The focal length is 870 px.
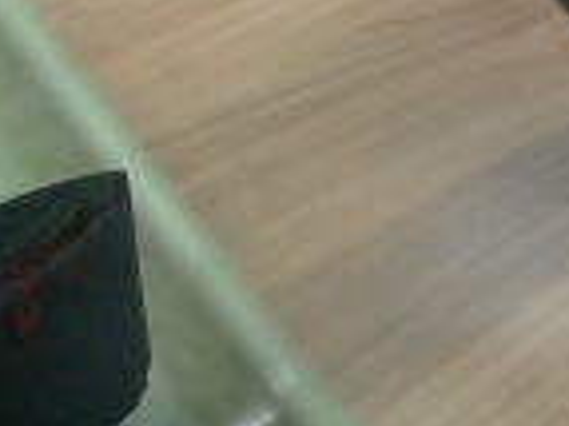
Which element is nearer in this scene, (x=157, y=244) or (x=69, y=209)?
(x=69, y=209)

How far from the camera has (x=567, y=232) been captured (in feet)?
0.82

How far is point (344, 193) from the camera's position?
0.867ft

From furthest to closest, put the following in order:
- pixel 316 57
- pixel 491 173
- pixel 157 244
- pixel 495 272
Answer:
1. pixel 316 57
2. pixel 491 173
3. pixel 495 272
4. pixel 157 244

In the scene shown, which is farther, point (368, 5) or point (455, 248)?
point (368, 5)

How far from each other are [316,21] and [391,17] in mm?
27

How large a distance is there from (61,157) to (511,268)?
0.401 ft

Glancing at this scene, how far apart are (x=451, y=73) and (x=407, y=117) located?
26mm

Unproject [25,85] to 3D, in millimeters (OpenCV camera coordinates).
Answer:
(-55, -28, 207)

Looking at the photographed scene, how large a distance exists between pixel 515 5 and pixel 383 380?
0.16 m

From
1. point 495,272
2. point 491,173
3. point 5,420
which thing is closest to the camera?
point 5,420

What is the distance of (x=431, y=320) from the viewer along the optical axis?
23.7cm

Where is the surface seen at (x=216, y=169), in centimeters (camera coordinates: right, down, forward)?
(-1.9, -1.3, 27.3)

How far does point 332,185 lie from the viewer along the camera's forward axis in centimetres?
26.6

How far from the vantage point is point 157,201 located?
0.542ft

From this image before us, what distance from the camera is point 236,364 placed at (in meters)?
0.16

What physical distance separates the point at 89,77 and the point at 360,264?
0.367 feet

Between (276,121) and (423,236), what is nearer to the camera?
(423,236)

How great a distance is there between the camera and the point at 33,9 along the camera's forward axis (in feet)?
1.04

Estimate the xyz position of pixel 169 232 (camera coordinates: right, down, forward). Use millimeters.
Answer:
(-19, 3, 161)

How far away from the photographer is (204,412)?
21.4 cm

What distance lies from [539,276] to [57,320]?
191 mm

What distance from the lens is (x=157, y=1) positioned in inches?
12.49
